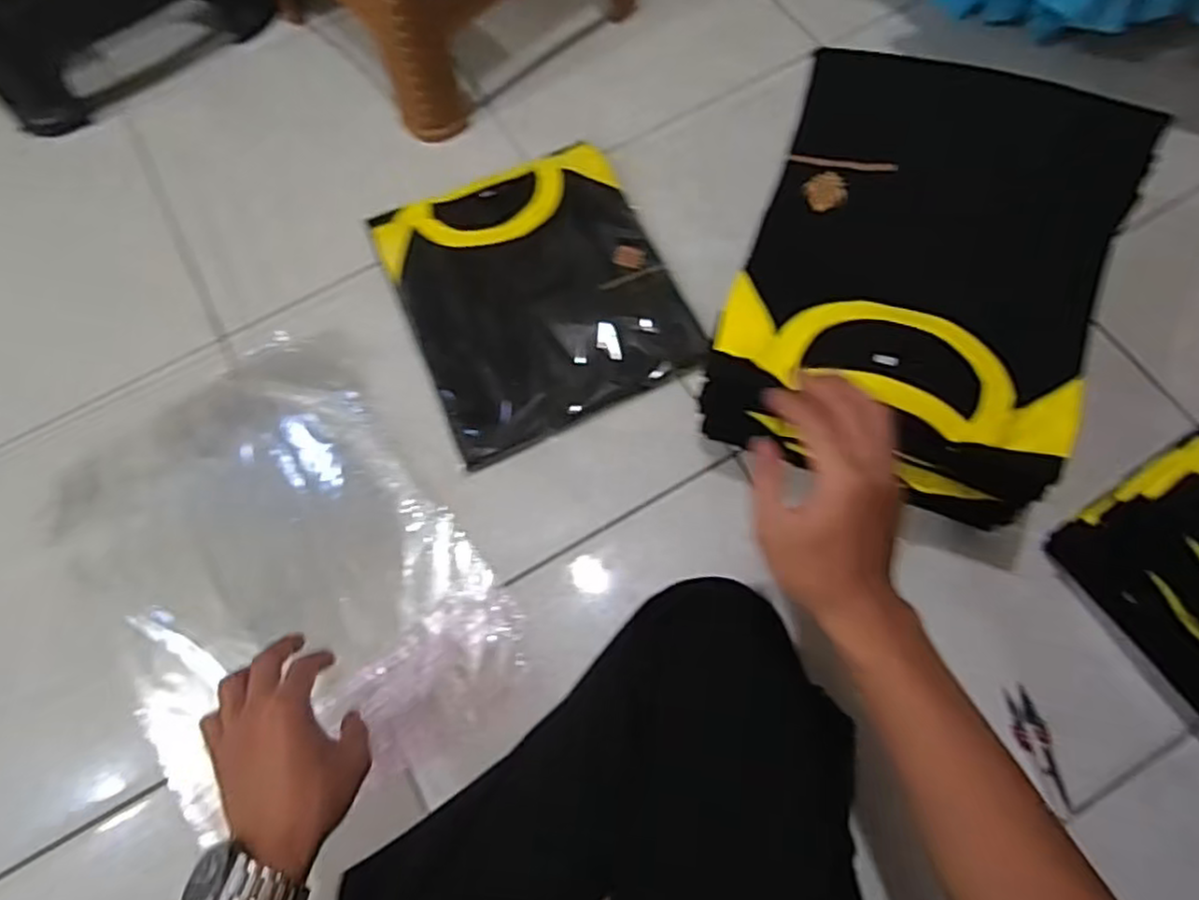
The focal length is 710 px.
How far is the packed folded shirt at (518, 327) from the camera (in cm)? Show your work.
Edges: (489, 177), (589, 417)
Real size ≈ 27.9 cm
Size in pixels = √((589 − 489)² + (417 − 177)²) = 260 px
Depth = focal length × real size / size in pixels = 710 × 27.9 / 260 = 76.2 cm
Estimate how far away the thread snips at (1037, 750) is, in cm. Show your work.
Edges: (1007, 688), (1070, 814)
Real size ≈ 11.7 cm
Size in pixels = √((1070 − 1007)² + (814 − 688)²) = 141 px
Depth = focal length × real size / size in pixels = 710 × 11.7 / 141 = 58.9 cm
